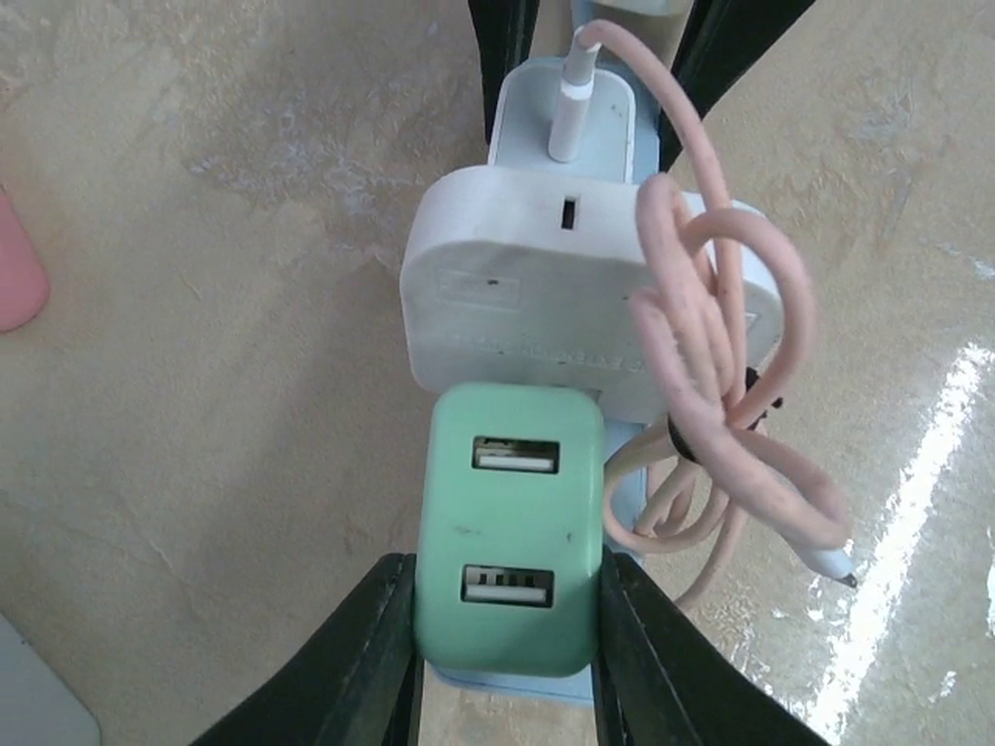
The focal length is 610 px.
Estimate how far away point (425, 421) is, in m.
0.188
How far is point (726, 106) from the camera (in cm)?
20.8
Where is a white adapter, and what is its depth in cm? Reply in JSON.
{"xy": [523, 268], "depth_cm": 9.2}
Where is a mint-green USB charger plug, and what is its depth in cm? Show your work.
Position in the image: (509, 552)
Endpoints: (502, 672), (518, 386)
Span in the image = sqrt((518 - 502)^2 + (672 - 386)^2) = 286 px
True span: about 4.0 cm
Distance from the camera = focal length * true span / span in the image = 610 * 4.0 / 286 = 8.5 cm
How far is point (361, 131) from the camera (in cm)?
21.3
